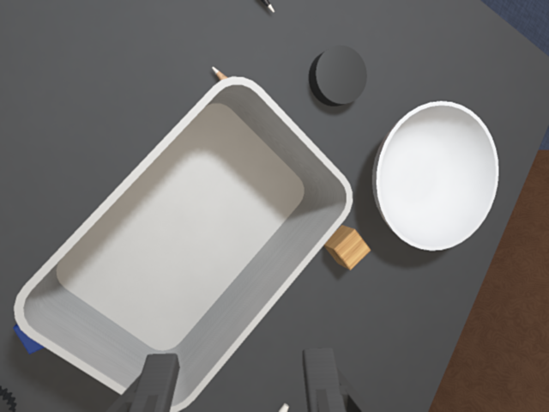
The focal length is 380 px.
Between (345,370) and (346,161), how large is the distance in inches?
7.87

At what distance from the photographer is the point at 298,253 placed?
0.875ft

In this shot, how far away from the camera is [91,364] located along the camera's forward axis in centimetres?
22.2

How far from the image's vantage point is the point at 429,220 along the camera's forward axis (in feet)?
1.198

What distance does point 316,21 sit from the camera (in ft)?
1.057

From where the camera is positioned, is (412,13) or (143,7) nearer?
(143,7)

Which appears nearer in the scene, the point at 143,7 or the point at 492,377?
the point at 143,7

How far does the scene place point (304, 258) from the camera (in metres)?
0.255

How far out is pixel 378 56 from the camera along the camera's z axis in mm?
343

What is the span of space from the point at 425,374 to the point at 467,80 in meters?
0.303

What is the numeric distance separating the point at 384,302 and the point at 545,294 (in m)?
0.328

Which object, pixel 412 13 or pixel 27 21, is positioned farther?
pixel 412 13

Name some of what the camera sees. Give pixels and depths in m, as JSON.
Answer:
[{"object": "block", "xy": [346, 246], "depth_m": 0.325}, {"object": "bowl", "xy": [436, 175], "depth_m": 0.372}, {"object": "cap", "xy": [337, 75], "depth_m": 0.315}, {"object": "bin", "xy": [190, 245], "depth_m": 0.306}]

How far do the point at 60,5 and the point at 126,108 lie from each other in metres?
0.079

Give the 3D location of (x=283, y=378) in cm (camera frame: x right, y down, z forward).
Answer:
(0.8, 15.7, 34.8)

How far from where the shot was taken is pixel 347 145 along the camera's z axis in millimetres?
343

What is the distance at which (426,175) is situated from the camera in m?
0.368

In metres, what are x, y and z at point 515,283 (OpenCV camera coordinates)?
(0.372, 0.120, 0.589)
